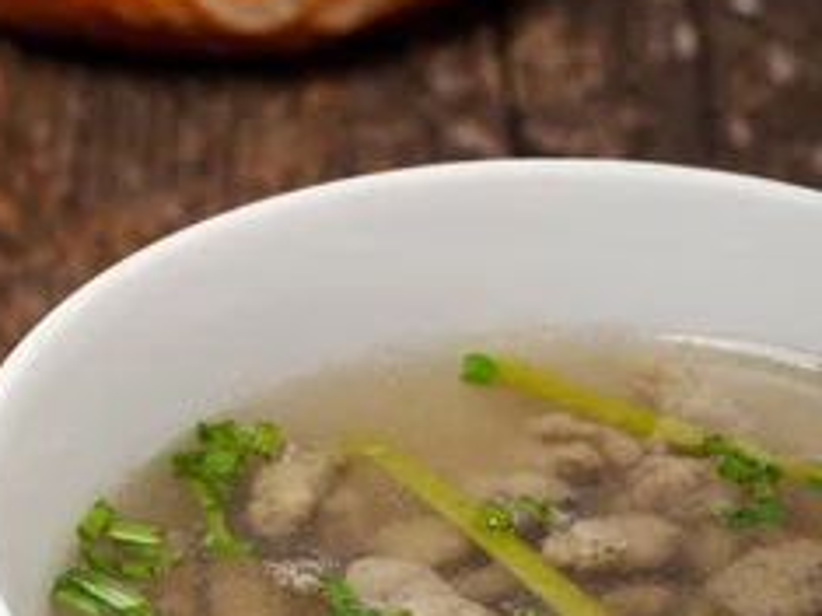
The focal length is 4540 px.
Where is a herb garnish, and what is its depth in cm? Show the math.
Location: (222, 474)
Opposite edges: (211, 547), (229, 421)
Size in the image = sqrt((229 - 211)^2 + (547 - 421)^2) = 127 px
True size ≈ 1.5 cm
Depth = focal length * true size / size in the image = 4540 * 1.5 / 127 = 53.6 cm
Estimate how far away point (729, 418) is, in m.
0.545
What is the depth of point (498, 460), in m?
0.543
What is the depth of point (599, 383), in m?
0.554
